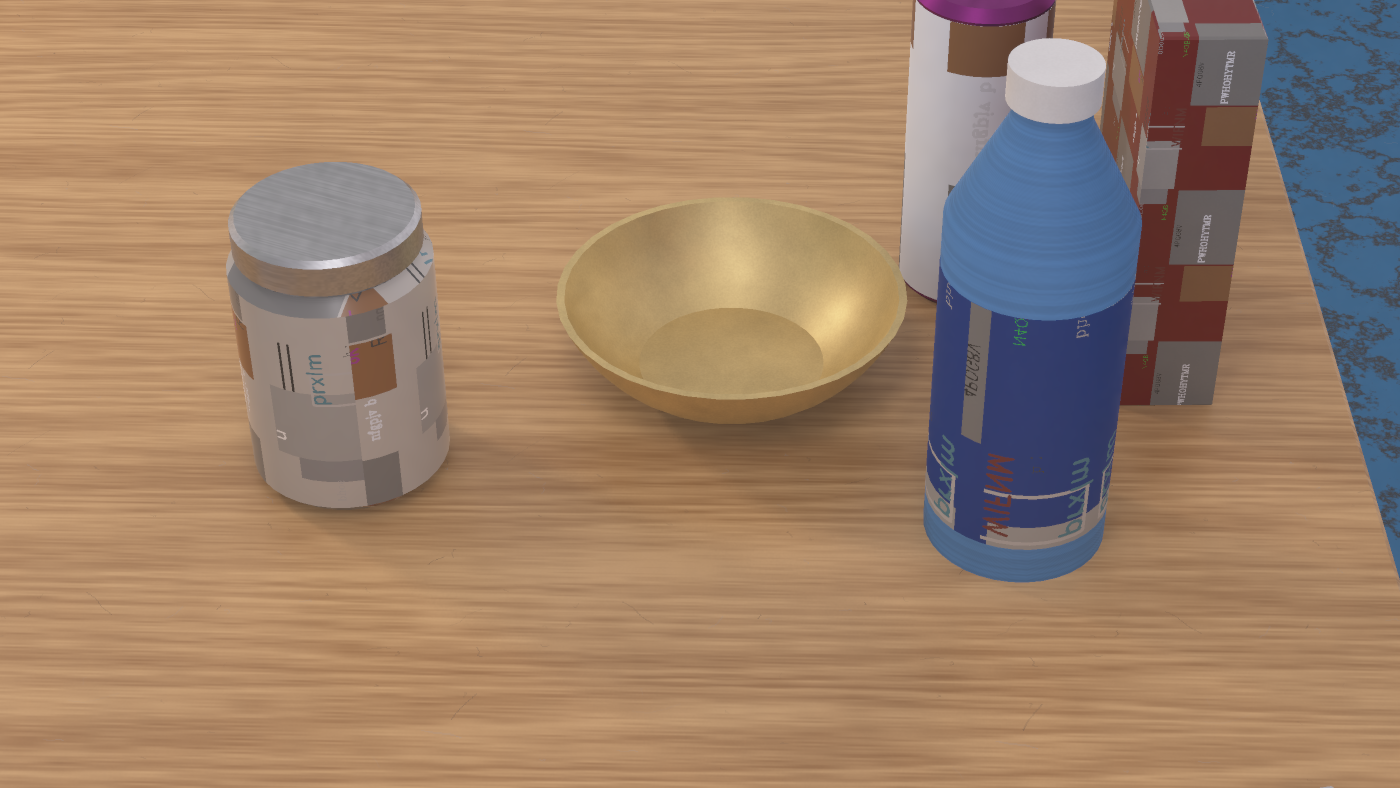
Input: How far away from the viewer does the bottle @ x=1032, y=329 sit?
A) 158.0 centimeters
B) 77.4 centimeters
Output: B) 77.4 centimeters
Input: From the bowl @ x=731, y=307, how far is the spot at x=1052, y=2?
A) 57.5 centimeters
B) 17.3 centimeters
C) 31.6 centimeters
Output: B) 17.3 centimeters
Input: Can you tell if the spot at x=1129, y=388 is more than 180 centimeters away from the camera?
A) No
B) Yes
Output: A) No
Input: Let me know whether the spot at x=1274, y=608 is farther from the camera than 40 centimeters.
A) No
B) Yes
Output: B) Yes
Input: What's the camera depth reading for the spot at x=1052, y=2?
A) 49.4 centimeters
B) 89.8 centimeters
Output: B) 89.8 centimeters
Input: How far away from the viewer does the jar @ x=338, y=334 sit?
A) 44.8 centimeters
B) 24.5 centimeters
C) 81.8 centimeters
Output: C) 81.8 centimeters
